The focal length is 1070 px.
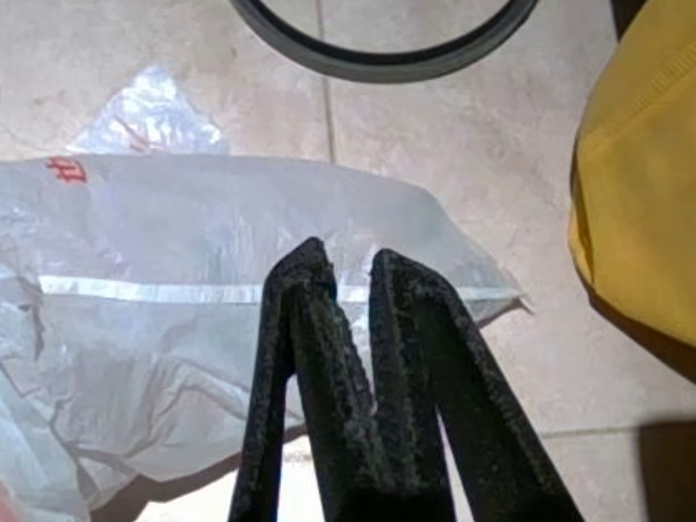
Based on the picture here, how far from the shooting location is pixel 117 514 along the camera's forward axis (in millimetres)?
670

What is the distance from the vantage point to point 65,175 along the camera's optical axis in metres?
0.562

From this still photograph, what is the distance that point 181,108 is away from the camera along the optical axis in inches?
28.39

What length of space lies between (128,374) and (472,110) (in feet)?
1.153

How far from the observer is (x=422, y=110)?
77.2cm

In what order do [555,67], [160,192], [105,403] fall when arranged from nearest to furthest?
[105,403] < [160,192] < [555,67]

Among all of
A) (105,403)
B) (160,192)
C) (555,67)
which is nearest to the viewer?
(105,403)

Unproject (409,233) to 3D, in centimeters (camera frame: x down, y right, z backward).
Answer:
(-1.7, 3.9, -70.5)

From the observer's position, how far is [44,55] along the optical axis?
770 mm

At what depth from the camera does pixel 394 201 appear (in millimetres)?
711

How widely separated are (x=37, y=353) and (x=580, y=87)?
18.18 inches

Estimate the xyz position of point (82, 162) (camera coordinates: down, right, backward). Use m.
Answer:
(-0.053, -0.145, -0.575)

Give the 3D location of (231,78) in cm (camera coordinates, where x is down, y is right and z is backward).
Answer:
(-12.9, -8.5, -77.2)

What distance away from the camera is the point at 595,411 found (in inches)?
27.97

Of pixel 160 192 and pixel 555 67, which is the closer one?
pixel 160 192

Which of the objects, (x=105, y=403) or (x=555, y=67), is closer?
(x=105, y=403)

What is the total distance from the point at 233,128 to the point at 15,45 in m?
0.171

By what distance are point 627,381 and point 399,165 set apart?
0.213 metres

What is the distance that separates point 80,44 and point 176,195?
0.784ft

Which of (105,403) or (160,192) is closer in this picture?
(105,403)

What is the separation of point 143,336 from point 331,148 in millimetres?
253

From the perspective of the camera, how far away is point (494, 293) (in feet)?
2.316

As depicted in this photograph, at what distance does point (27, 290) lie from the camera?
510 mm
